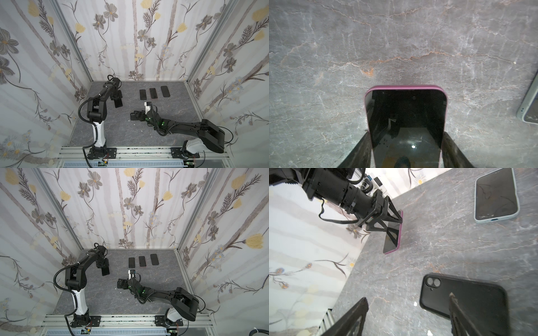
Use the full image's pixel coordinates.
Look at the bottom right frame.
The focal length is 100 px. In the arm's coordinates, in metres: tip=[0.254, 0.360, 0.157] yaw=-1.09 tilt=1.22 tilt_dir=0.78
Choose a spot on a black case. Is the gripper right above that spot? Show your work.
Black case: at (462, 299)
Spot straight below the gripper: (452, 313)
Offset right in the picture: about 0.025 m
Offset up in the picture: about 0.021 m
Picture right, in the arm's axes = (cos(yaw), sin(yaw)) = (cos(-1.09), sin(-1.09)) = (0.462, -0.887)
Picture up, in the arm's axes = (-sin(yaw), cos(yaw)) = (0.887, 0.462)
Move = offset right * picture right + offset up * picture up = 0.025 * (0.462, -0.887) + 0.021 * (0.887, 0.462) = (0.030, -0.012) m
New position = tip + move = (0.254, 0.360) + (0.030, -0.012) = (0.284, 0.348) m
Distance to move = sqrt(0.030^2 + (-0.012)^2) = 0.032 m
Lined up (within 0.02 m)? 0.032 >= 0.02, so no
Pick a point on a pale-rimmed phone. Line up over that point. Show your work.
Pale-rimmed phone: at (496, 195)
Spot straight below the gripper: (452, 313)
Offset right in the picture: about 0.165 m
Offset up in the picture: about 0.211 m
Picture right, in the arm's axes = (cos(yaw), sin(yaw)) = (cos(-1.09), sin(-1.09)) = (0.462, -0.887)
Picture up, in the arm's axes = (-sin(yaw), cos(yaw)) = (0.887, 0.462)
Move = offset right * picture right + offset up * picture up = 0.165 * (0.462, -0.887) + 0.211 * (0.887, 0.462) = (0.263, -0.049) m
New position = tip + move = (0.254, 0.360) + (0.263, -0.049) = (0.517, 0.311) m
Distance to move = sqrt(0.263^2 + (-0.049)^2) = 0.268 m
Lined up to begin with (within 0.02 m)? 0.268 >= 0.02, so no
